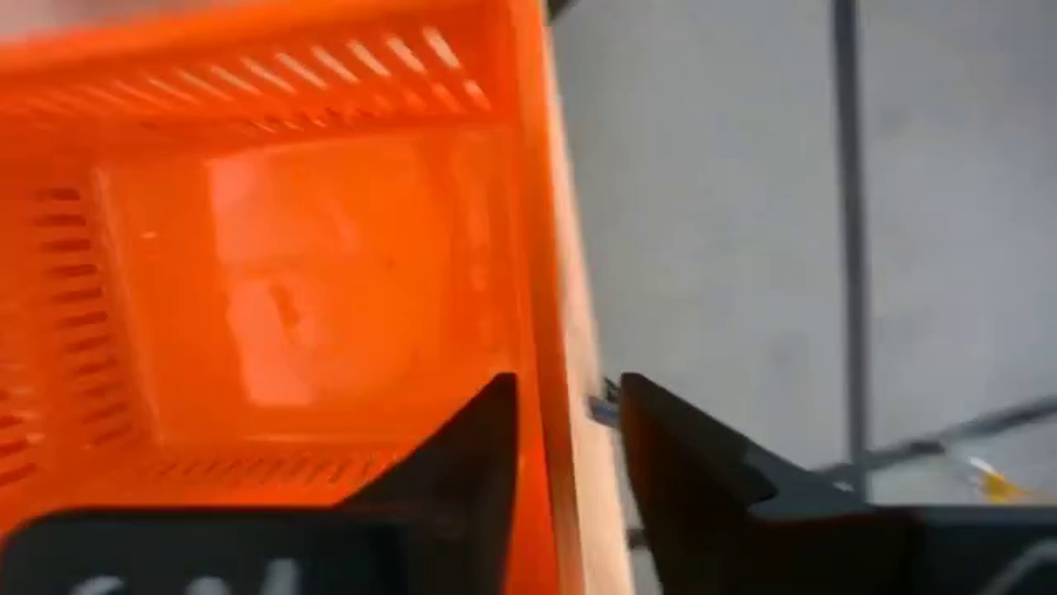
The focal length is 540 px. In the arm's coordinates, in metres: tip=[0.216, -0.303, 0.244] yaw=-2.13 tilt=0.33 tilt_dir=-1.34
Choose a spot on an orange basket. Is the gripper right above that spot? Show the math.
Orange basket: at (276, 228)
Spot straight below the gripper: (498, 324)
Offset right in the image ≈ -0.077 m
Offset up in the image ≈ 0.034 m
Image right, in the arm's axes = (cos(yaw), sin(yaw)) = (cos(-2.13), sin(-2.13)) = (-0.531, -0.848)
Image up, in the arm's axes = (-sin(yaw), cos(yaw)) = (0.848, -0.531)
Move = offset right × image right + offset up × image up = -0.077 × (-0.531, -0.848) + 0.034 × (0.848, -0.531) = (0.070, 0.047) m
Goal = tip + move = (0.216, -0.303) + (0.070, 0.047) = (0.286, -0.256) m
Length of the move = √(0.070² + 0.047²) = 0.084 m
Lined up (within 0.02 m)? 0.084 ≥ 0.02, so no
